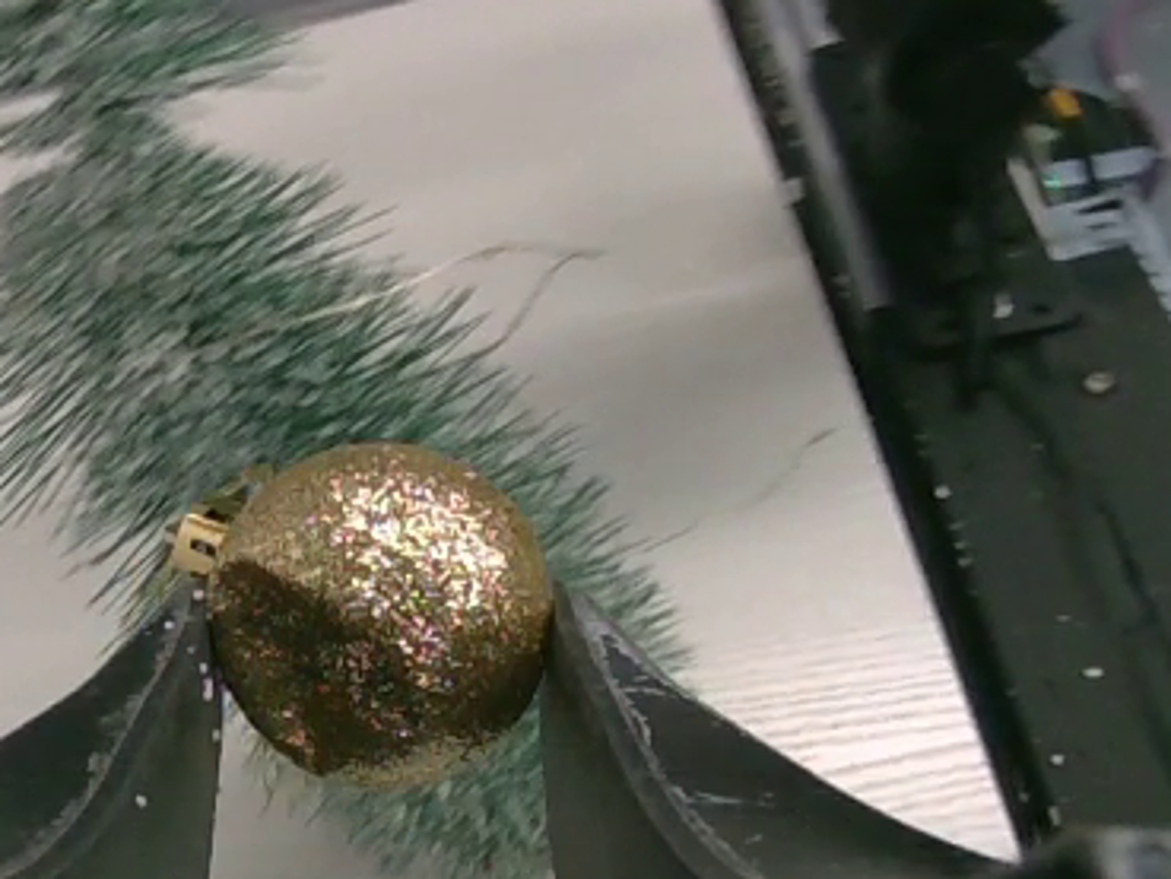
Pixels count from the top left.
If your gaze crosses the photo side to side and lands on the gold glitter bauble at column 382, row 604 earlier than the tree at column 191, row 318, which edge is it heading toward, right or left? left
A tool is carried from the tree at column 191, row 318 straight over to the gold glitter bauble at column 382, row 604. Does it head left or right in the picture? right
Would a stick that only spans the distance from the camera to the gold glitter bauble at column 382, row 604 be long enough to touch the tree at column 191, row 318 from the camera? no
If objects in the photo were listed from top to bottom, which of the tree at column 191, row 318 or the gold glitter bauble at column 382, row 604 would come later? the gold glitter bauble
